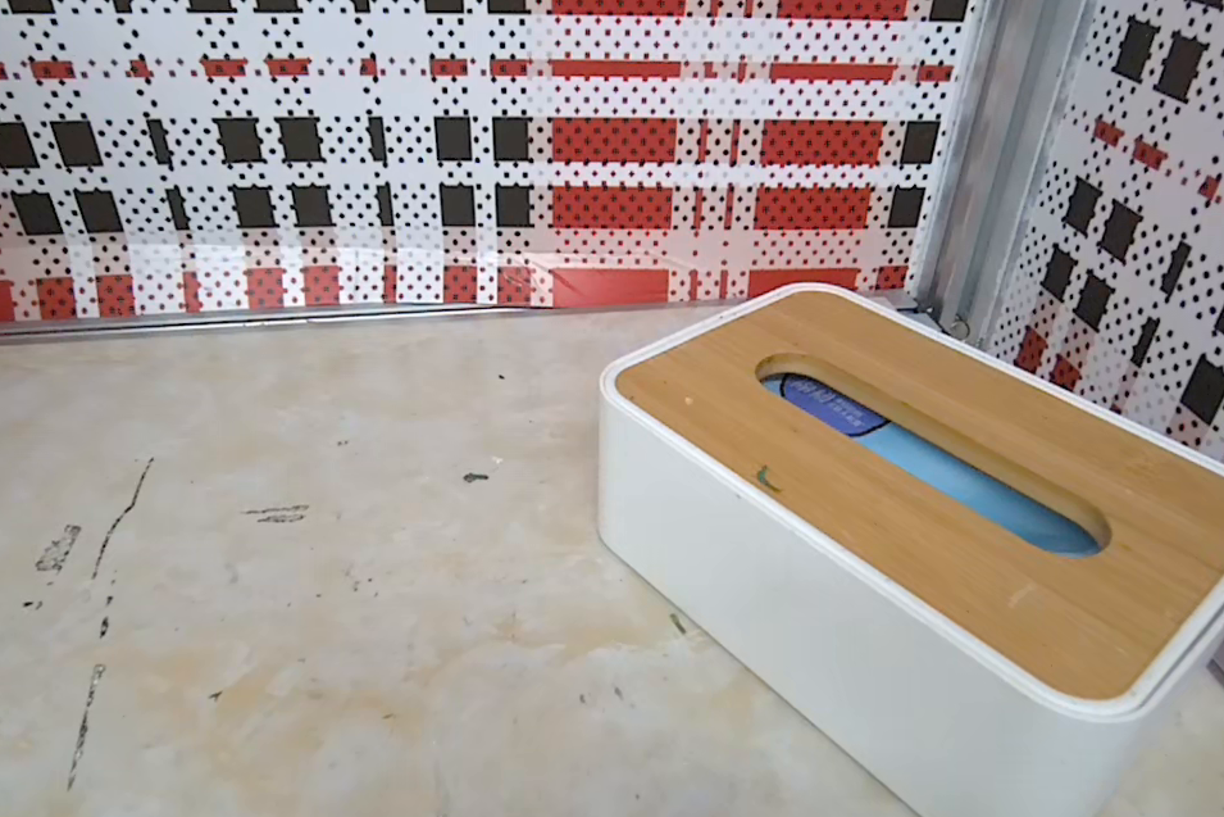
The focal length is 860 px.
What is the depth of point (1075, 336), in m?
0.44
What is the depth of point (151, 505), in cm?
32.5
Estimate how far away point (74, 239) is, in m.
0.47
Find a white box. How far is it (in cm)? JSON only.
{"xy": [820, 656], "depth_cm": 24.0}
